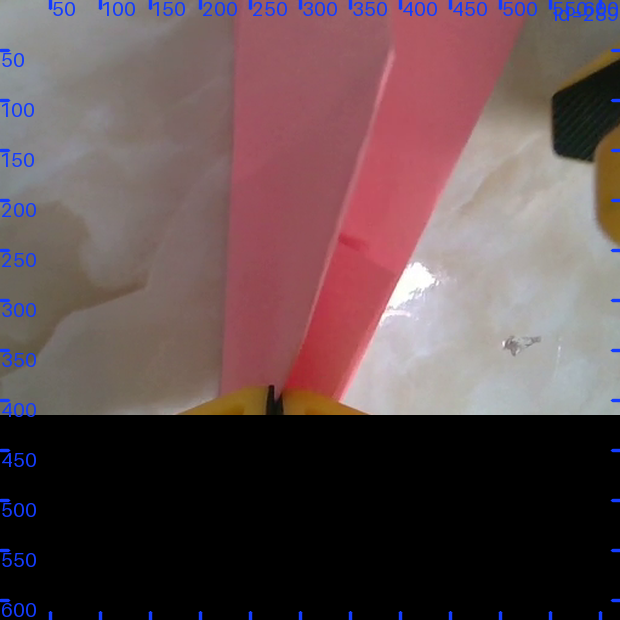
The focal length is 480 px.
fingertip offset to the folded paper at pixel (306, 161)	right: 0.5 centimetres, up: 4.5 centimetres and forward: 1.8 centimetres
